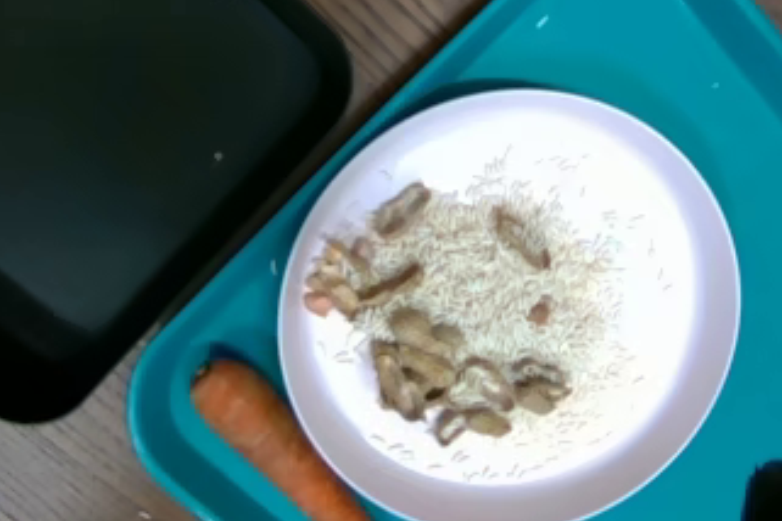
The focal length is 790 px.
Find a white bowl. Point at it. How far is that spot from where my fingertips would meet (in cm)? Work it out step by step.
Where the fingertips would meet: pixel (359, 492), depth ≈ 9.5 cm
White bowl: pixel (573, 147), depth ≈ 31.7 cm
Ahead = object depth - fingertip depth = 31.7 - 9.5 = 22.2 cm
Right of the fingertips ≈ 8.3 cm
Down from the fingertips ≈ -6.0 cm
Straight-line distance = sqrt(ahead^2 + right^2 + down^2) = sqrt(22.2^2 + 8.3^2 + (-6.0)^2) = 24.4 cm
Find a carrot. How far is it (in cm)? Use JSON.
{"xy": [237, 402], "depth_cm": 30.3}
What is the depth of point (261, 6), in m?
0.300
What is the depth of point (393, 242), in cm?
31.4
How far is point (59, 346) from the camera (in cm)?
32.0
